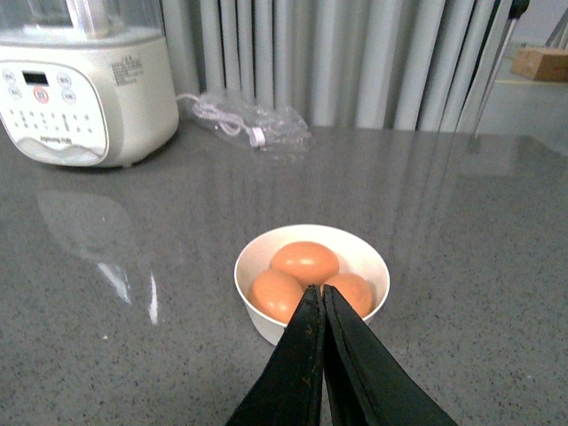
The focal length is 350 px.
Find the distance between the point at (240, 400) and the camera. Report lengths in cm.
Maybe 23.5 cm.
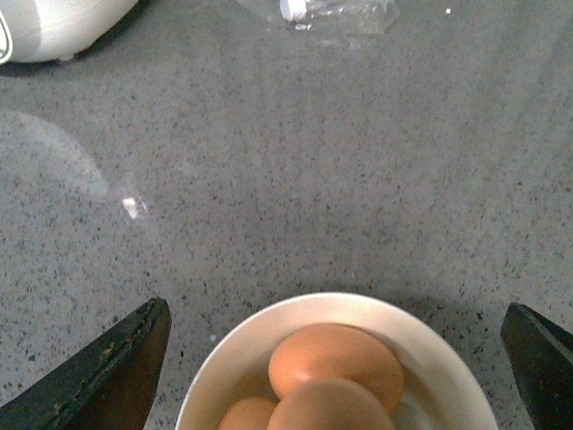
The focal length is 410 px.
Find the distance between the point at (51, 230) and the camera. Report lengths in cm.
Maybe 26.1 cm.
